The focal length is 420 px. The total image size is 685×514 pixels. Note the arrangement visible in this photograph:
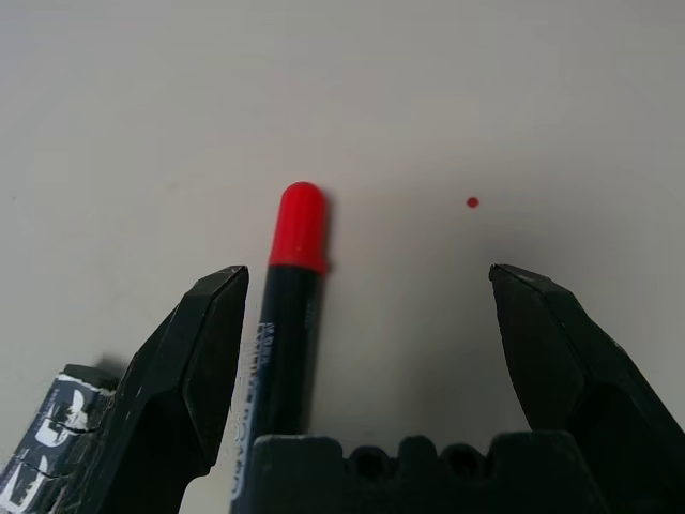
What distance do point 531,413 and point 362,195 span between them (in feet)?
0.29

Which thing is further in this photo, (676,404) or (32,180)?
(32,180)

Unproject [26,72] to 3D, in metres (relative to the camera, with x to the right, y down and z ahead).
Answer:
(-0.138, -0.082, 0.186)

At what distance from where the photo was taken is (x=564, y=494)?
54mm

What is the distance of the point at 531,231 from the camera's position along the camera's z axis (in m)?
0.14

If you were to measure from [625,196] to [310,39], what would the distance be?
134 mm

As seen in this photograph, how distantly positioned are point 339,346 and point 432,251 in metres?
0.04

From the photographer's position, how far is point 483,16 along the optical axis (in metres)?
0.17

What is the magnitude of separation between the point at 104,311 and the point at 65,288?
19mm

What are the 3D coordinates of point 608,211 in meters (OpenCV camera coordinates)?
(0.092, -0.015, 0.142)

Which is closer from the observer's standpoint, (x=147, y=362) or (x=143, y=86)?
(x=147, y=362)

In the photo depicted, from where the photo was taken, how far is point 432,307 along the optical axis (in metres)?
0.14

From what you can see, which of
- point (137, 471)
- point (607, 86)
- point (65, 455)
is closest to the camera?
point (137, 471)

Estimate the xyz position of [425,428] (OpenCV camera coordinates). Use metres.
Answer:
(0.028, 0.053, 0.129)

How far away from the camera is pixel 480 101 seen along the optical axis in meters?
0.16

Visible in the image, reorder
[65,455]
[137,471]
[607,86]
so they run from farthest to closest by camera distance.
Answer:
[607,86]
[65,455]
[137,471]

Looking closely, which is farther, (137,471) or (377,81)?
(377,81)

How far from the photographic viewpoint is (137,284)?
0.497 ft

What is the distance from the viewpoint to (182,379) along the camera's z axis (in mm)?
76

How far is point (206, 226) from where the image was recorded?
6.10 inches

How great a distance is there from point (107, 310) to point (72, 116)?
88 mm

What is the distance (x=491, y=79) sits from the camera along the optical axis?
0.16 meters

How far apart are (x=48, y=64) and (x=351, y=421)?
7.82 inches
